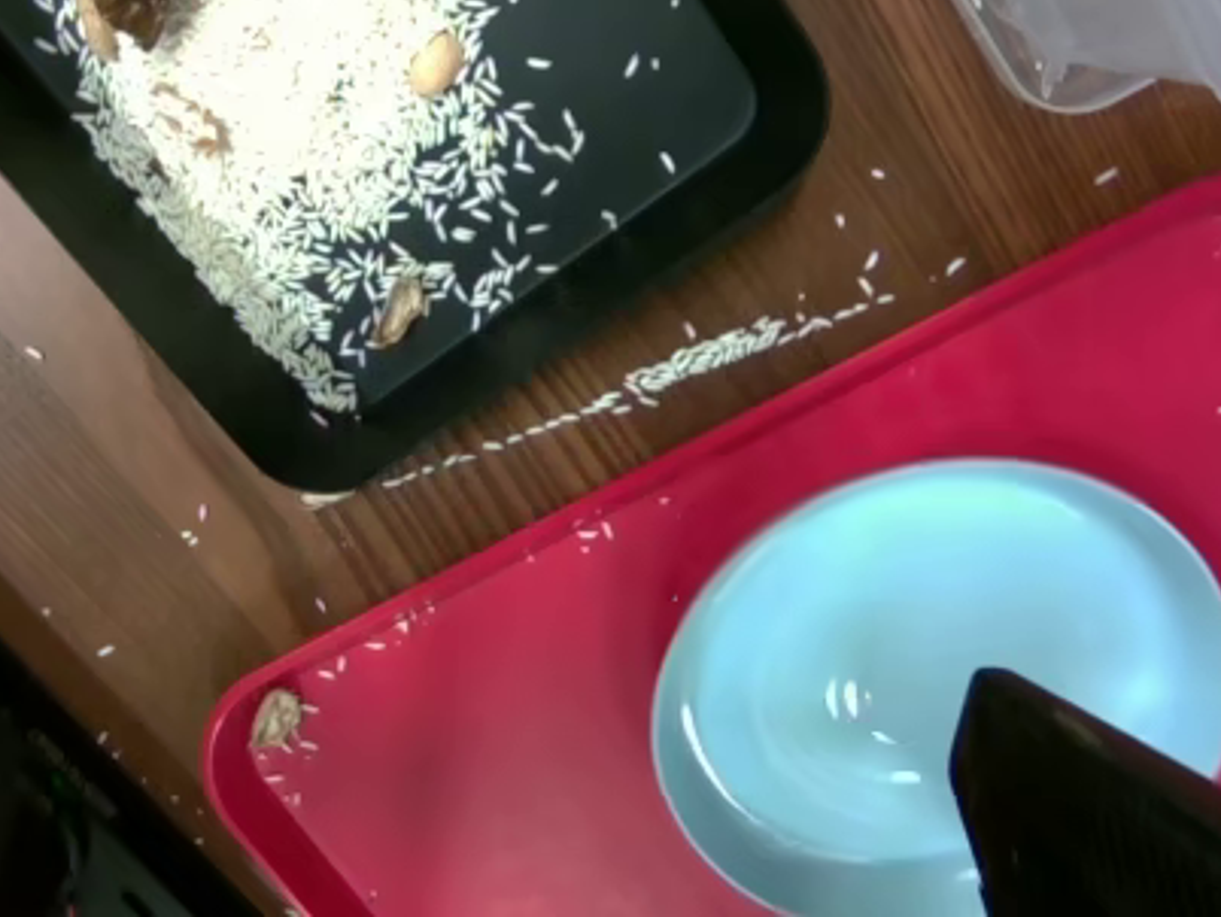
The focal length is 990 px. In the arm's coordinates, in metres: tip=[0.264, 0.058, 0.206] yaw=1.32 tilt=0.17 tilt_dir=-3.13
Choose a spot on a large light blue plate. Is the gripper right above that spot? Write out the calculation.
Large light blue plate: pixel (958, 566)
Where the gripper would land: (513, 282)
Gap right in the image ≈ 0.147 m
Gap up in the image ≈ -0.090 m
Image right, in the arm's axes = (cos(yaw), sin(yaw)) = (cos(1.32), sin(1.32)) = (0.248, 0.969)
Image up, in the arm's axes = (-sin(yaw), cos(yaw)) = (-0.969, 0.248)
Move = gap right · image right + gap up · image up = 0.147 · (0.248, 0.969) + (-0.090) · (-0.969, 0.248) = (0.124, 0.120) m
Target = tip + move = (0.264, 0.058) + (0.124, 0.120) = (0.388, 0.178) m
Distance to move = √(0.124² + 0.120²) = 0.173 m
Lined up (within 0.02 m)? 0.173 ≥ 0.02, so no
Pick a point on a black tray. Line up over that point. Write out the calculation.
Black tray: pixel (736, 107)
Where the gripper would land: (513, 282)
Gap right in the image ≈ 0.063 m
Gap up in the image ≈ 0.053 m
Image right, in the arm's axes = (cos(yaw), sin(yaw)) = (cos(1.32), sin(1.32)) = (0.248, 0.969)
Image up, in the arm's axes = (-sin(yaw), cos(yaw)) = (-0.969, 0.248)
Move = gap right · image right + gap up · image up = 0.063 · (0.248, 0.969) + 0.053 · (-0.969, 0.248) = (-0.036, 0.074) m
Target = tip + move = (0.264, 0.058) + (-0.036, 0.074) = (0.228, 0.132) m
Distance to move = √((-0.036)² + 0.074²) = 0.082 m
Already lined up (within 0.02 m)? 0.082 ≥ 0.02, so no
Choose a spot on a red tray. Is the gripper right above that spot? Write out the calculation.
Red tray: pixel (1201, 359)
Where the gripper would land: (513, 282)
Gap right in the image ≈ 0.210 m
Gap up in the image ≈ -0.019 m
Image right, in the arm's axes = (cos(yaw), sin(yaw)) = (cos(1.32), sin(1.32)) = (0.248, 0.969)
Image up, in the arm's axes = (-sin(yaw), cos(yaw)) = (-0.969, 0.248)
Move = gap right · image right + gap up · image up = 0.210 · (0.248, 0.969) + (-0.019) · (-0.969, 0.248) = (0.070, 0.199) m
Target = tip + move = (0.264, 0.058) + (0.070, 0.199) = (0.334, 0.257) m
Distance to move = √(0.070² + 0.199²) = 0.211 m
Lined up (within 0.02 m)? 0.211 ≥ 0.02, so no
